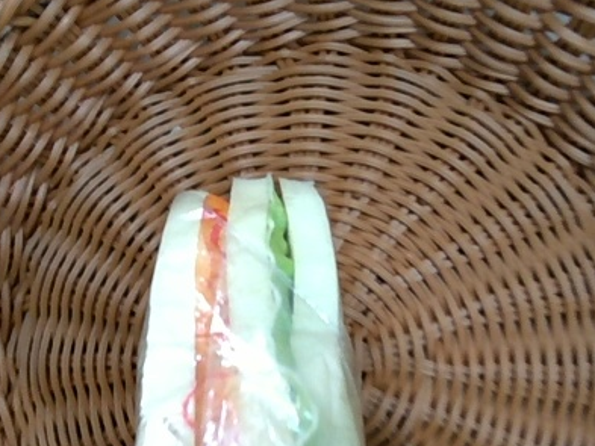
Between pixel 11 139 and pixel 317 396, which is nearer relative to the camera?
pixel 317 396

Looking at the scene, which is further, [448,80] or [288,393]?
[448,80]

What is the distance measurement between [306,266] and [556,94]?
0.098 metres

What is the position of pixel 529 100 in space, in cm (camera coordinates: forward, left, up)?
(19.9, -7.4, 3.9)

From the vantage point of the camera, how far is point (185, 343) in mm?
134

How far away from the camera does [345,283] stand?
20.0 centimetres

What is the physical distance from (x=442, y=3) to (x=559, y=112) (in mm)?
50

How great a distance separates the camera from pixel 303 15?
0.203 metres

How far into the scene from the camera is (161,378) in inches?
5.08

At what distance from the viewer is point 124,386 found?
204 mm

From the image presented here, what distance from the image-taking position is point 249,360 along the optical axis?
0.131 meters

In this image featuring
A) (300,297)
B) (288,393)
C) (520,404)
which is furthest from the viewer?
(520,404)

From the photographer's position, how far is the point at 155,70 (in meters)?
0.209

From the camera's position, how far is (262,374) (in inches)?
5.10

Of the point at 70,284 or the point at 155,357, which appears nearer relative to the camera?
the point at 155,357

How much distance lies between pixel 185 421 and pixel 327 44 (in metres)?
0.140

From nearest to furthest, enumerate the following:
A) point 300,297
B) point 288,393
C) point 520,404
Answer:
point 288,393 → point 300,297 → point 520,404

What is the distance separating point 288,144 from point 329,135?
1.4cm

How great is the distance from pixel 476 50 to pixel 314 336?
0.112 metres

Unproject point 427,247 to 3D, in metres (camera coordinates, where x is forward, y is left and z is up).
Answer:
(0.200, -0.043, -0.008)

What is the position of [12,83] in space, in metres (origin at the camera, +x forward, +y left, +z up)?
(0.187, 0.092, 0.045)

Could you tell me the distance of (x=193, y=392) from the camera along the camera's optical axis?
12.5 centimetres

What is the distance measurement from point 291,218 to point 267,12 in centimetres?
7.5
